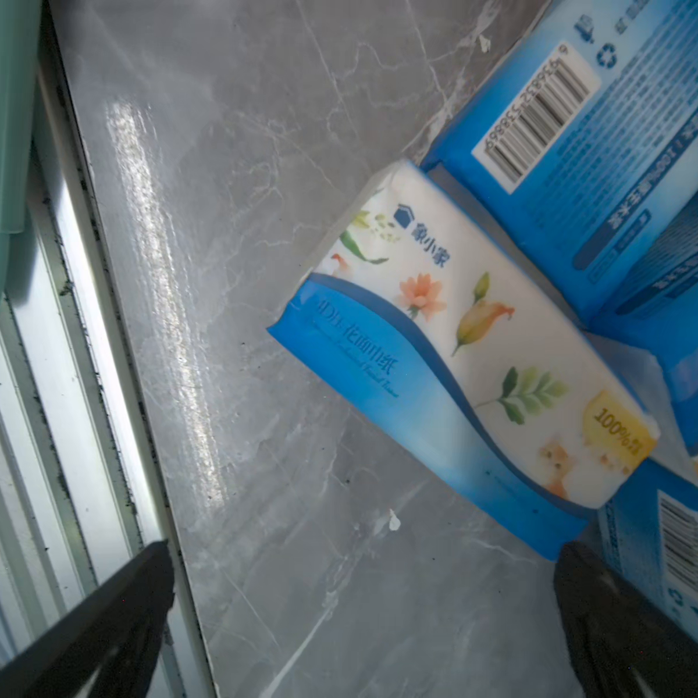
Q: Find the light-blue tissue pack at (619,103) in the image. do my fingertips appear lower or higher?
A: lower
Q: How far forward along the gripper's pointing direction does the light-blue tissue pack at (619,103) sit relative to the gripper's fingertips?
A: ~9.4 centimeters
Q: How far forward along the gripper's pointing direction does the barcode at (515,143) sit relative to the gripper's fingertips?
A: ~8.5 centimeters
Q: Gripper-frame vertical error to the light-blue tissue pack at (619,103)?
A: 9.7 centimeters up
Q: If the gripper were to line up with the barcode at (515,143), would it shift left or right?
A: right
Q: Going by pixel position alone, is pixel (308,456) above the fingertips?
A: yes
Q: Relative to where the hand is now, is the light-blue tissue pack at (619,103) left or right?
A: right
